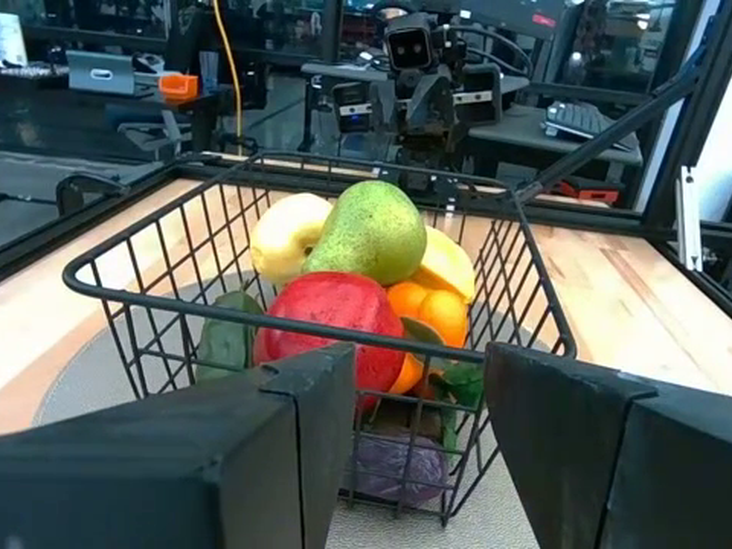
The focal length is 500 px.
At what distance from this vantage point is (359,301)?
10.75 inches

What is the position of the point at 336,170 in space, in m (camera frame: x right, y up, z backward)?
(-0.051, 0.180, -0.853)

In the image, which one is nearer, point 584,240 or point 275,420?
point 275,420

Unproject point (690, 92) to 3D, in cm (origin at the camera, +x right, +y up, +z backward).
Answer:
(44.3, 24.9, -66.0)

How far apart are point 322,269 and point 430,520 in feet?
0.566

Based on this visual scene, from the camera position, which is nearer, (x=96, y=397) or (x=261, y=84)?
(x=96, y=397)

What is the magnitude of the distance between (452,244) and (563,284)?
0.245 metres

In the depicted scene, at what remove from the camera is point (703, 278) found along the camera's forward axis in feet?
2.160

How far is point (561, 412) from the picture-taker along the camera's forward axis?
0.246ft

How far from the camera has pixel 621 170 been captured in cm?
113.9

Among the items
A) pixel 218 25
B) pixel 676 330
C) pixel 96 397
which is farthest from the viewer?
pixel 218 25

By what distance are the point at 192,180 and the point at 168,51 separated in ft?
6.341

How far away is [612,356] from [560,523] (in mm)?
434

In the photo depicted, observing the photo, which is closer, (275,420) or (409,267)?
(275,420)

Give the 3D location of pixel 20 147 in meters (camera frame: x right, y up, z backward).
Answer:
(-2.202, 0.812, -3.182)

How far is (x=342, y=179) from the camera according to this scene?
2.709 feet

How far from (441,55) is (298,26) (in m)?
2.628

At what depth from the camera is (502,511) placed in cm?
28.6

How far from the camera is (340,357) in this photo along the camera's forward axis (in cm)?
8.7

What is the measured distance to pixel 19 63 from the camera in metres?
1.907

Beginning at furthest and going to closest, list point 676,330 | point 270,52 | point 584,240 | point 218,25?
point 270,52 > point 218,25 > point 584,240 > point 676,330

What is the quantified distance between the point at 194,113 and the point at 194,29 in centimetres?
58.2

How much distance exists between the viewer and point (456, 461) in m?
0.295
